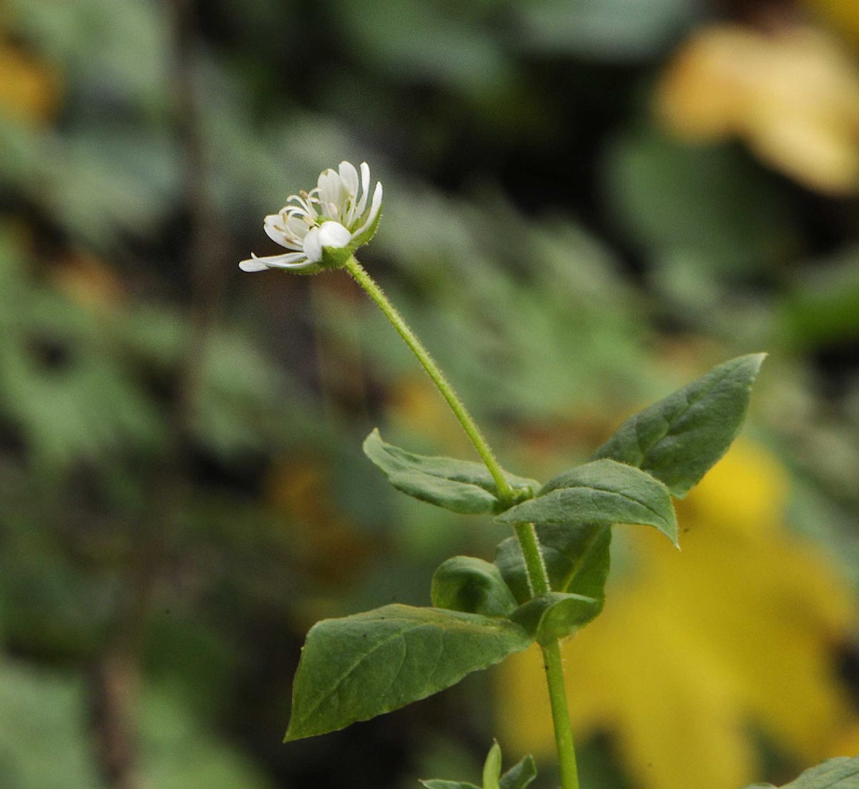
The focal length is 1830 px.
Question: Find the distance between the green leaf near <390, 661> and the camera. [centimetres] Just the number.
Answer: 16.3

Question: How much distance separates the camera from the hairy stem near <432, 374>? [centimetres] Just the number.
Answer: 17.0

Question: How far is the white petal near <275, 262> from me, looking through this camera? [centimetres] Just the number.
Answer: 17.0

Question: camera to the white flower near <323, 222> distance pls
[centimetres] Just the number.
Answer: 18.4

